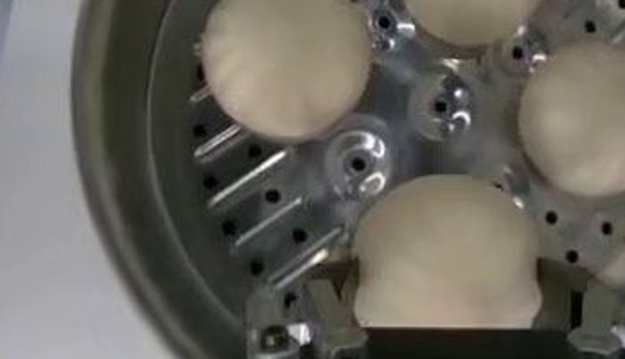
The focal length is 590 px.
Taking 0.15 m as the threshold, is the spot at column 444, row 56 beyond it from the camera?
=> Yes.
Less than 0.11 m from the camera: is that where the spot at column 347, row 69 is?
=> No.
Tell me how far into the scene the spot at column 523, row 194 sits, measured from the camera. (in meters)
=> 0.287 m.
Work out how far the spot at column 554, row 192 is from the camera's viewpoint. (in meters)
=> 0.285 m.
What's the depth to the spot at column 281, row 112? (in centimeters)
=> 26.5 cm.
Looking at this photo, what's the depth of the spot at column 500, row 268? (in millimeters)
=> 230 mm.
